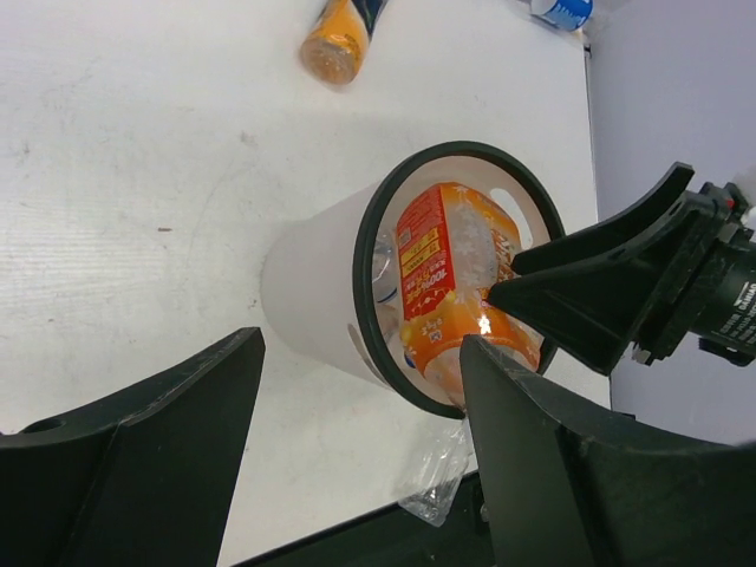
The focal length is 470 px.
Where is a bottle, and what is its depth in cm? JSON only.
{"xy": [334, 50], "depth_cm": 48.7}
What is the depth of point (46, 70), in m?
0.398
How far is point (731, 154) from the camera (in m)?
0.690
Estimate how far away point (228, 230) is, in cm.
47.8
